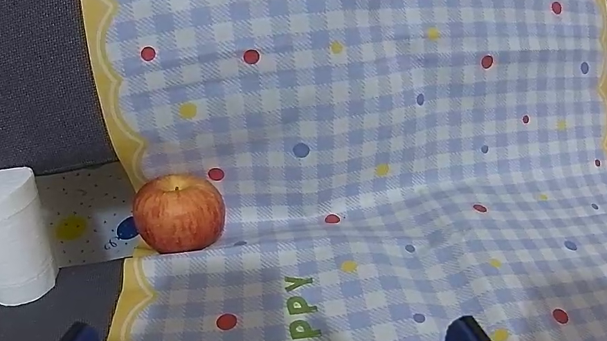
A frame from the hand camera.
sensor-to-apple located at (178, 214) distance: 0.350 meters.
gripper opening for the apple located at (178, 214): 0.081 meters.
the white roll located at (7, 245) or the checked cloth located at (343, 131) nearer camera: The white roll.
